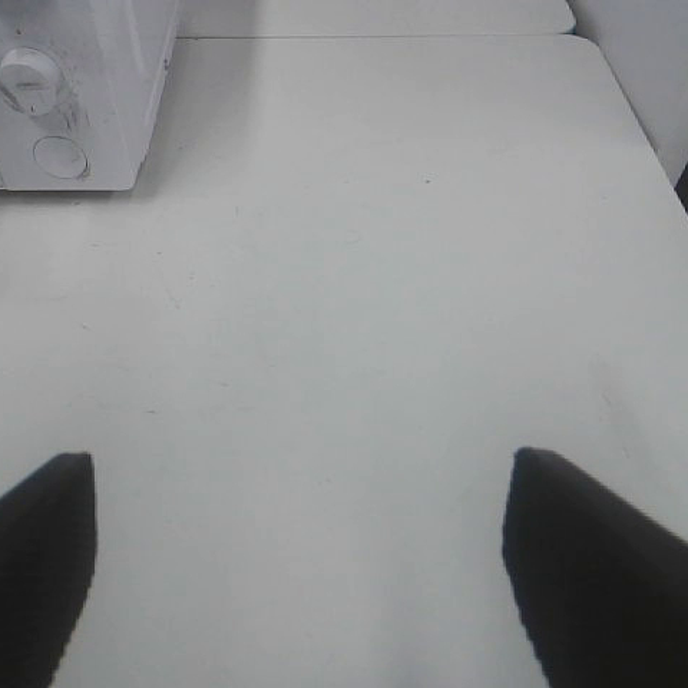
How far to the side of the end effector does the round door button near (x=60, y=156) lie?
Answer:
15.7 centimetres to the left.
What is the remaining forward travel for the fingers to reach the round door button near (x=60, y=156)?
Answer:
Around 40.3 centimetres.
